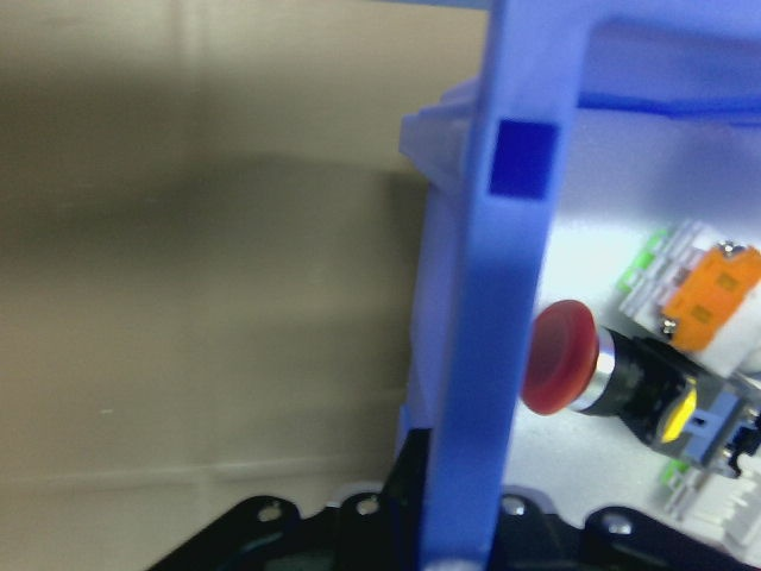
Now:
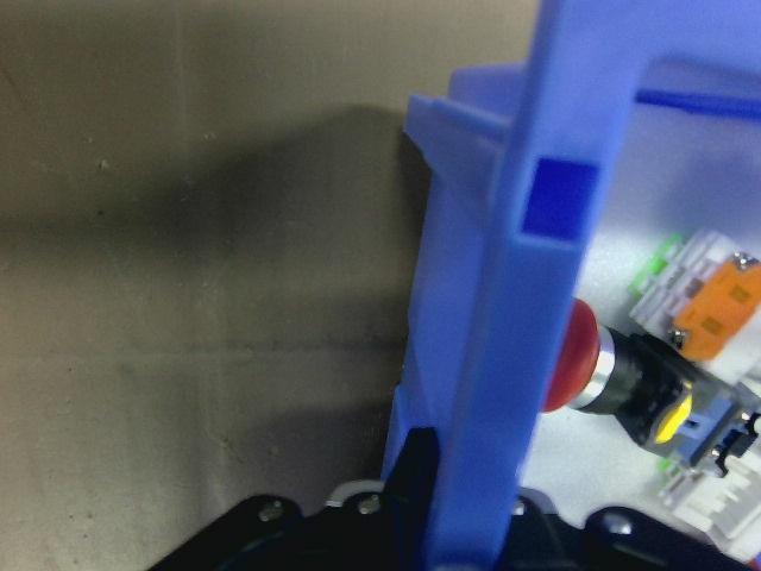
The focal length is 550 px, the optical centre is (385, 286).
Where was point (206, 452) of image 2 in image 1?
hidden
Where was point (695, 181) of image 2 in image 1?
out of view
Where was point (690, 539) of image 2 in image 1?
on the gripper
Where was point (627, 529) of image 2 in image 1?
on the gripper
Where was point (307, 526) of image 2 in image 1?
on the gripper
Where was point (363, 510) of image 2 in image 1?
on the gripper
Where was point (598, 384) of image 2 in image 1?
moved
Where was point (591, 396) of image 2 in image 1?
moved
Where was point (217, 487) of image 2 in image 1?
hidden
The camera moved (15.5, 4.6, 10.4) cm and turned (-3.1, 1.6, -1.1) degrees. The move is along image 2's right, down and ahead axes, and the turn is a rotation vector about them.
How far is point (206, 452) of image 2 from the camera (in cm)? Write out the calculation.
In image 1: hidden, so can't triangulate
Estimated depth ≈ 22.8 cm
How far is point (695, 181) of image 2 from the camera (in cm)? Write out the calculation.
In image 1: out of view, so can't triangulate
Estimated depth ≈ 19.5 cm
